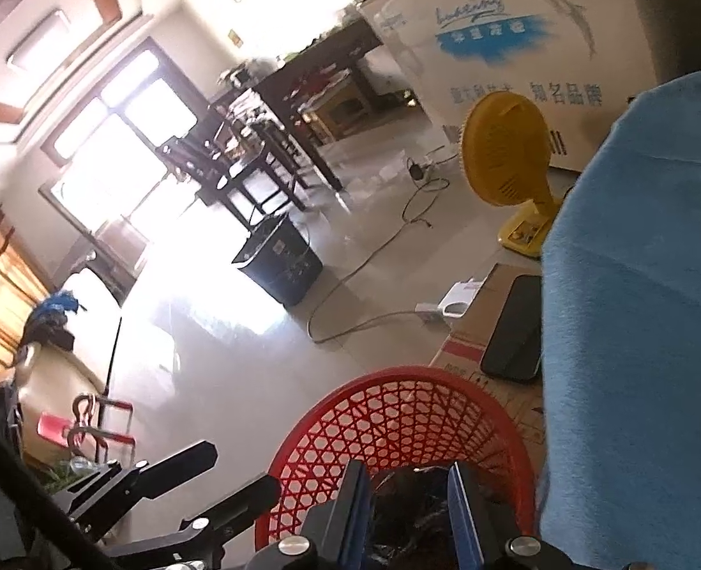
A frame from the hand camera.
Prompt: Camera-to-basket at pixel (398,384) range? Use inches. Round it.
Response: 13 inches from the camera.

Prompt: Depth estimate for the point at (407,347), please. Use inches. Round it.
Response: Roughly 43 inches from the viewpoint.

Prompt: Between the point at (292,390) and the point at (603,566), which is nearer the lens?
Response: Closer: the point at (603,566)

